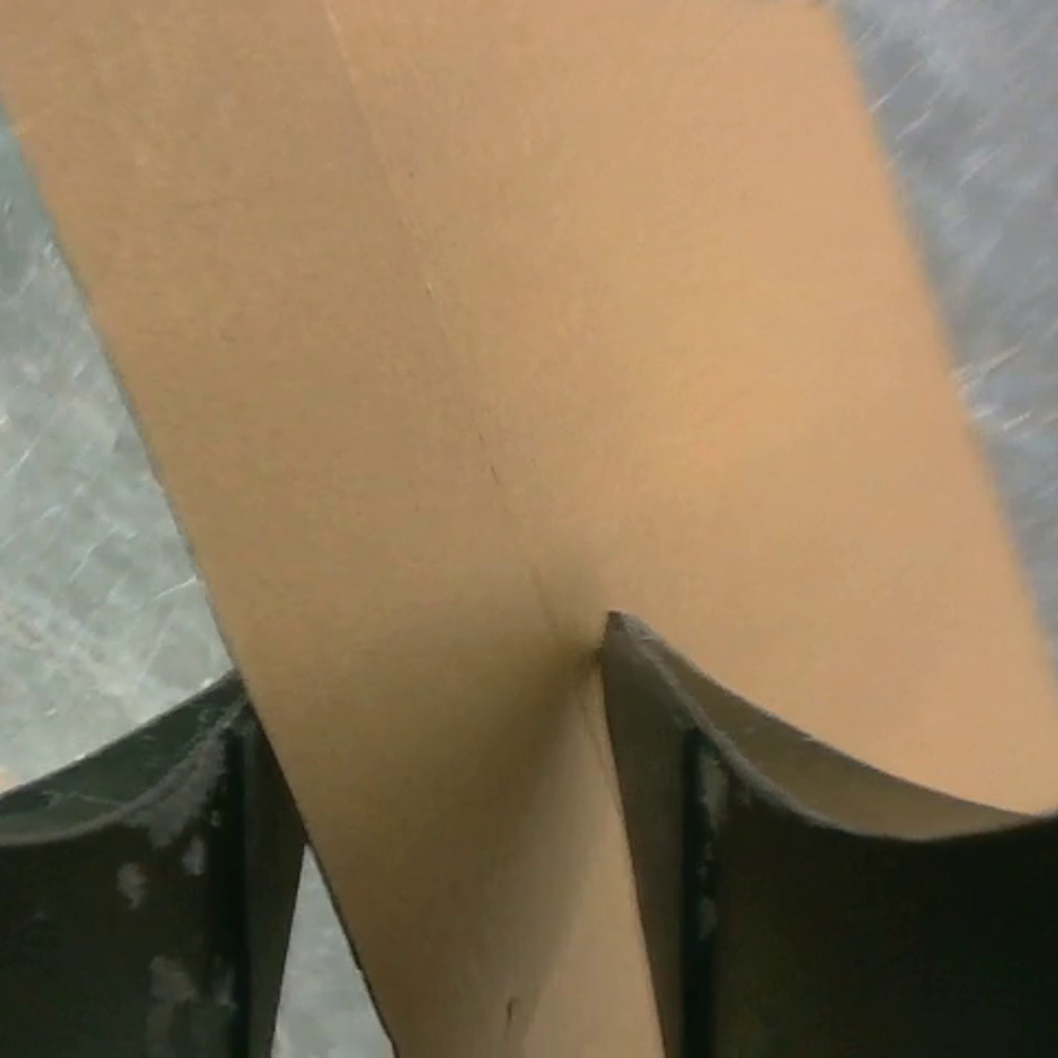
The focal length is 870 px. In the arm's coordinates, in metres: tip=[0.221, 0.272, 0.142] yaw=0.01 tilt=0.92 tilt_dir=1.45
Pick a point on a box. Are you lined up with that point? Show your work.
Box: pixel (514, 318)
Going straight down, the gripper lands at: (461, 635)
Offset right in the image: about 0.013 m
Offset up in the image: about 0.058 m
Image right, in the arm's axes = (cos(yaw), sin(yaw)) = (cos(0.01), sin(0.01)) = (1.000, 0.010)
Image up, in the arm's axes = (-sin(yaw), cos(yaw)) = (-0.010, 1.000)
Move = offset right * image right + offset up * image up = 0.013 * (1.000, 0.010) + 0.058 * (-0.010, 1.000) = (0.012, 0.058) m
New position = tip + move = (0.221, 0.272) + (0.012, 0.058) = (0.233, 0.330) m
Distance to move = sqrt(0.012^2 + 0.058^2) = 0.059 m
Lined up (within 0.02 m)? 0.059 >= 0.02, so no
